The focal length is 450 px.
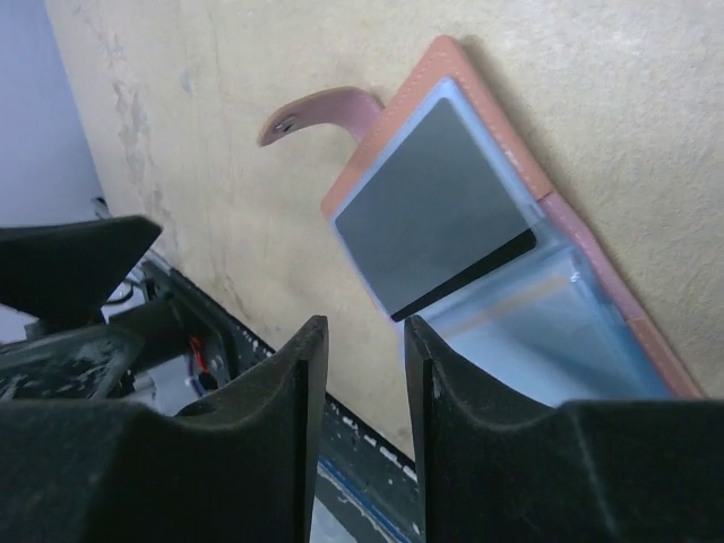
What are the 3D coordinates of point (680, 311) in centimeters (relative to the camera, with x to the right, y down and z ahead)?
(8.3, 0.9, 11.7)

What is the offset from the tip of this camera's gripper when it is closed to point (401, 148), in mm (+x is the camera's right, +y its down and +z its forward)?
(12, -61, 8)

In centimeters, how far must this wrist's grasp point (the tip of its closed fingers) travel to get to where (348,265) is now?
7.6

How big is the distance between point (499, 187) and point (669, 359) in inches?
2.65

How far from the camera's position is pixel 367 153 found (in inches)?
6.84

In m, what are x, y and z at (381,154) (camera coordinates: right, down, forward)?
(0.005, -0.046, 0.166)

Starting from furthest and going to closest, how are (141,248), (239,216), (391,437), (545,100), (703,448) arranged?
(239,216) → (391,437) → (141,248) → (545,100) → (703,448)

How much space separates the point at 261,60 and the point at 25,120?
0.475 metres

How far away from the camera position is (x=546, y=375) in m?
0.146

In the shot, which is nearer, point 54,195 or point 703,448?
point 703,448

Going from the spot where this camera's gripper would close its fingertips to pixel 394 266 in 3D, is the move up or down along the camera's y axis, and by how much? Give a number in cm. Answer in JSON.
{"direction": "up", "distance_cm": 2.0}

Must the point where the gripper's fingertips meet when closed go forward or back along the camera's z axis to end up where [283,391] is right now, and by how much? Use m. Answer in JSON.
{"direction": "back", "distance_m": 0.066}

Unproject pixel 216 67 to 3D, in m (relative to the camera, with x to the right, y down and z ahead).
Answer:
(-0.087, -0.120, 0.252)

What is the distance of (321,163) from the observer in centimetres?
21.0

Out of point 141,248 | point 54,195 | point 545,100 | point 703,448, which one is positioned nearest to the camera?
point 703,448

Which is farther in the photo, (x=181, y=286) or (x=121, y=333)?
(x=181, y=286)

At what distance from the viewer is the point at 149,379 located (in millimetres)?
722

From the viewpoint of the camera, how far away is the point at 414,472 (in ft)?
0.788

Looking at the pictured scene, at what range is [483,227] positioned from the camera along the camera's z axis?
143 mm

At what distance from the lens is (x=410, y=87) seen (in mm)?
148

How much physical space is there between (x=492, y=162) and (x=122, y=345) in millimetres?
129

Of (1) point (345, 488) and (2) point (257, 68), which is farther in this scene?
(1) point (345, 488)

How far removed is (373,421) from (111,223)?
0.561ft

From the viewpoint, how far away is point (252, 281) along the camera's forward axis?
31.6cm

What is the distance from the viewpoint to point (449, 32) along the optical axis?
0.454 ft

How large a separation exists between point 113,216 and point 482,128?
0.580 meters
